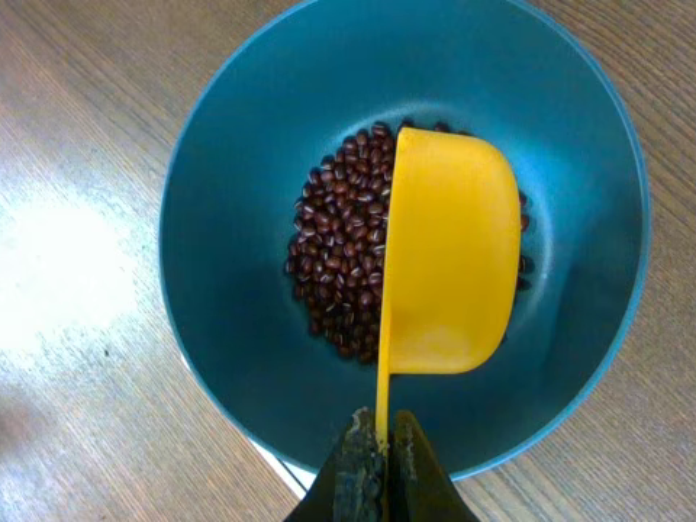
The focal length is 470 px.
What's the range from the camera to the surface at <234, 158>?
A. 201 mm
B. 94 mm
A
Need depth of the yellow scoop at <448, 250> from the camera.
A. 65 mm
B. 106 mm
B
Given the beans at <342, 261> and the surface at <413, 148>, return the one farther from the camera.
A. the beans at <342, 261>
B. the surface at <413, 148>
A
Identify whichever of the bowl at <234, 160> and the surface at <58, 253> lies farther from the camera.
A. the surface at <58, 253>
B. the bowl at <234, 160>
A
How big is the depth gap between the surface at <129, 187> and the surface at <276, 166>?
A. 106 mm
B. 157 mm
A
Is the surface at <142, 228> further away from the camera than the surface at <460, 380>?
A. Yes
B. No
A
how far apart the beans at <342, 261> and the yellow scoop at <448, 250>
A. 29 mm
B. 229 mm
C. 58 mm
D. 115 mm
D
